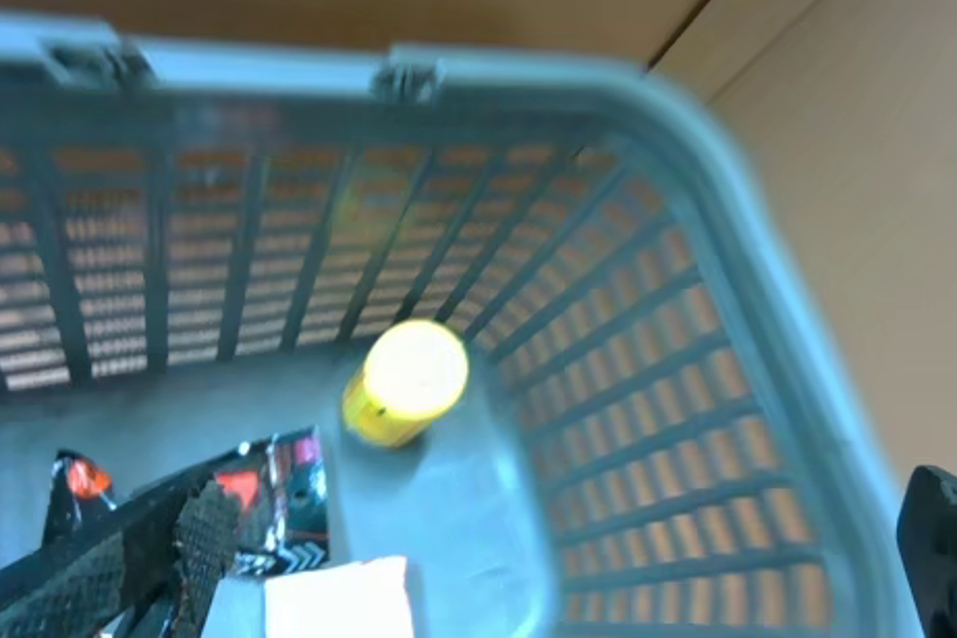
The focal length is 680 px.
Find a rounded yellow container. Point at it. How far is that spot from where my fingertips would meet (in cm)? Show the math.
Where the fingertips would meet: at (559, 504), depth ≈ 9.5 cm
Rounded yellow container: at (409, 381), depth ≈ 39.2 cm
Forward = object depth − fingertip depth = 39.2 − 9.5 = 29.7 cm
Right of the fingertips ≈ -9.0 cm
Down from the fingertips ≈ 3.4 cm
Distance = √(forward² + right² + down²) = √(29.7² + (-9.0)² + 3.4²) = 31.2 cm
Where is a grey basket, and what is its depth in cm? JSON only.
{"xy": [194, 204], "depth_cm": 27.7}
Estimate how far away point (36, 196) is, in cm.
24.4
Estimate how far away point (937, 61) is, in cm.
51.1
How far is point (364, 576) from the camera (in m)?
0.375
